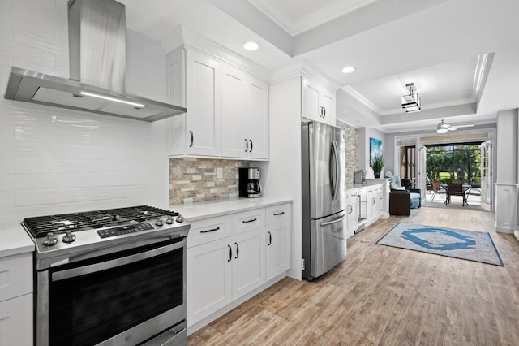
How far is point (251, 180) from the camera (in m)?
3.141
